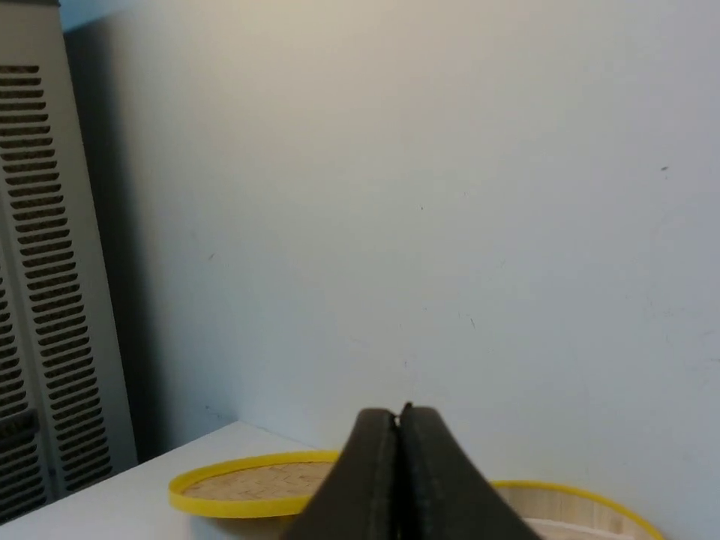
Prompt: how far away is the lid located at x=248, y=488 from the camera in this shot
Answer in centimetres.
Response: About 87.0 cm from the camera.

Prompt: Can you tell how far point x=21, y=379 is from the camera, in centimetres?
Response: 105.3 cm.

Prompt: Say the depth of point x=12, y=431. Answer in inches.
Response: Close to 41.1 in.

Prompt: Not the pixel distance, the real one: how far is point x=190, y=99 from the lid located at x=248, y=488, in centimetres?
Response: They're about 56.5 cm apart.

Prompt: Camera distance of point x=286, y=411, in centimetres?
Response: 104.2 cm or so.

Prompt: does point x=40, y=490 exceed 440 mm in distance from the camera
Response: yes

